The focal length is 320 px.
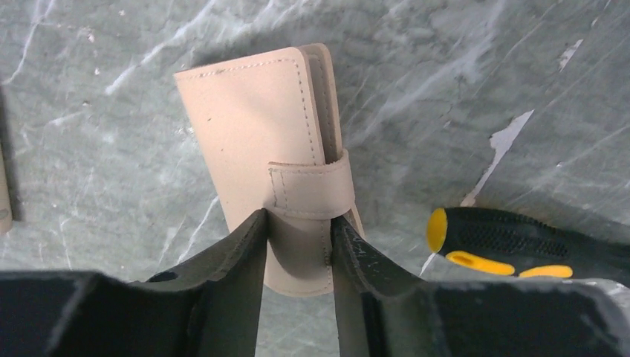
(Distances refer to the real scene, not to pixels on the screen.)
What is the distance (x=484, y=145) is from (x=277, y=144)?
0.09 m

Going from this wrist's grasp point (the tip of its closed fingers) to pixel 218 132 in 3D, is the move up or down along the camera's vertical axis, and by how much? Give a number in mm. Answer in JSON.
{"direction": "up", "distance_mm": 38}

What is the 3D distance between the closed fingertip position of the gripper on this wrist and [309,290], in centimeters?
3.4

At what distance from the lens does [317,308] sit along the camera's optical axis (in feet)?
0.68

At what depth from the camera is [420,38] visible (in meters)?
0.13

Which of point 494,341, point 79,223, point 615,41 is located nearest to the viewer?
point 494,341

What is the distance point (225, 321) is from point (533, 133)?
0.471 feet

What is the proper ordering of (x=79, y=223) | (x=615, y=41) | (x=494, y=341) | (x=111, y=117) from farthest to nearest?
(x=79, y=223) → (x=111, y=117) → (x=615, y=41) → (x=494, y=341)

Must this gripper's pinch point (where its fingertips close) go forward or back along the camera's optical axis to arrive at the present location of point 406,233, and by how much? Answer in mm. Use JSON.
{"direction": "forward", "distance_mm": 23}

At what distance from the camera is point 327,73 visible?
0.12 metres

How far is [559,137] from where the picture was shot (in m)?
0.14

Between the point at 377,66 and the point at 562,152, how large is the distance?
0.296 ft

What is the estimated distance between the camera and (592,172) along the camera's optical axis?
0.14 metres

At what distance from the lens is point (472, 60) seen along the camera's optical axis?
0.430 ft

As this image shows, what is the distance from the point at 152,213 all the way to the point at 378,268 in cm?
16.3

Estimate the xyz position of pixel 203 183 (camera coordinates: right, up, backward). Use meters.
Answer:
(-0.063, -0.002, -0.181)

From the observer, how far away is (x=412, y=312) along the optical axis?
0.04m

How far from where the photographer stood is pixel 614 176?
0.461 ft

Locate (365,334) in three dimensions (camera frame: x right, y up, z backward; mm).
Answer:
(10, -29, -60)

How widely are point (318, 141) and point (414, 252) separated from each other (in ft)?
0.31

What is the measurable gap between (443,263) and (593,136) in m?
0.09

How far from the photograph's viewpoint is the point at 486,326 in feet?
0.10

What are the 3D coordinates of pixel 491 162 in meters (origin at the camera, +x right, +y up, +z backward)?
(0.082, 0.008, -0.148)

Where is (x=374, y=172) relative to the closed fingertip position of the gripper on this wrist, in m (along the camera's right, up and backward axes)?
(0.036, 0.021, -0.011)

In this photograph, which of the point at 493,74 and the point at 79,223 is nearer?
the point at 493,74

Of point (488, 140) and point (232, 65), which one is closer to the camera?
point (232, 65)
